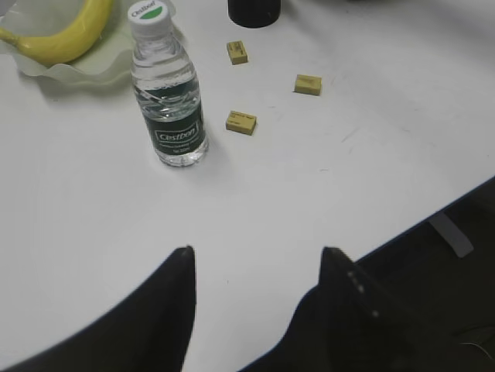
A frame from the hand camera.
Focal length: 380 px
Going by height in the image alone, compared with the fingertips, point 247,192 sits higher.
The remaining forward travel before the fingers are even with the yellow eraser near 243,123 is 0.327 metres.
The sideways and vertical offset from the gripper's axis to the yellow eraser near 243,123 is 0.010 metres left and 0.029 metres down.
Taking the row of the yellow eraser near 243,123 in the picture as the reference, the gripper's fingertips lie below it.
